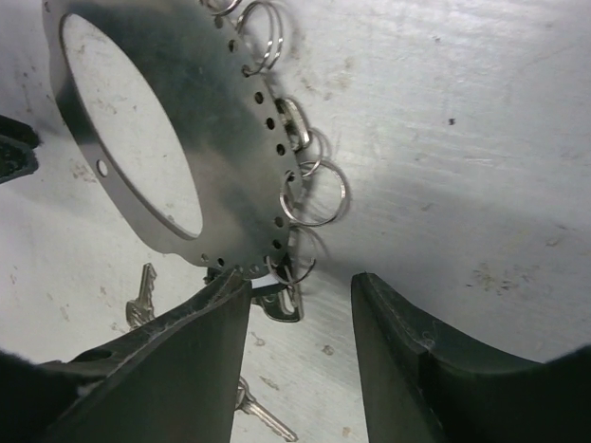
side offset the silver key seen at (249,407) (cm): left by 2.7
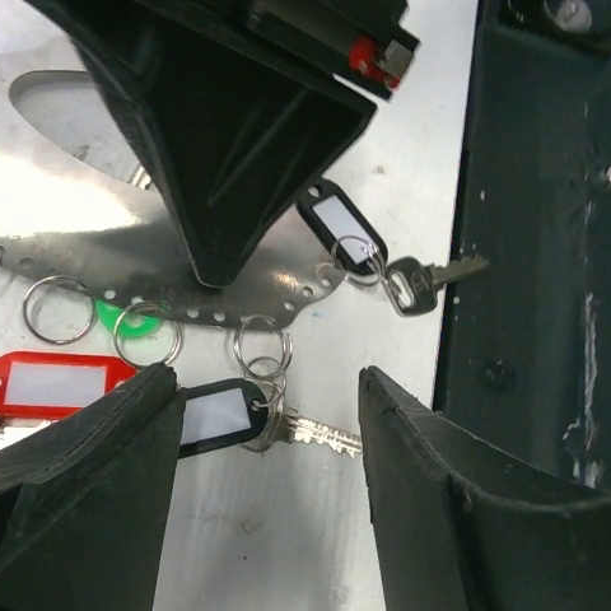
side offset the silver key seen at (416,280) (cm): right by 5.9
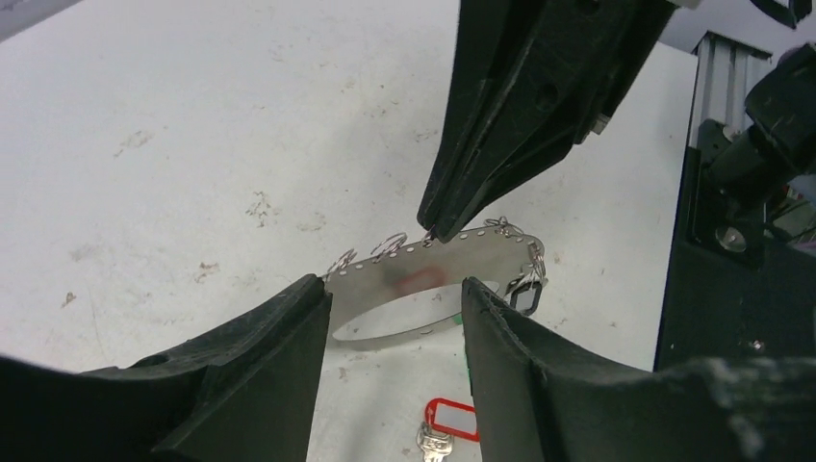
side offset the silver key seen at (434,442) (cm): right by 2.5
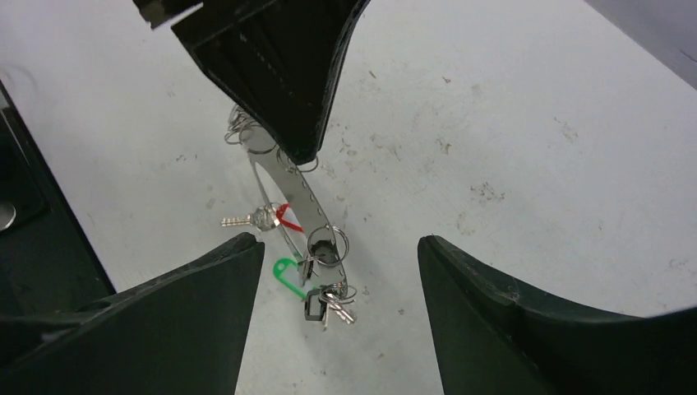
side offset the silver key seen at (262,218) (cm): left by 7.8
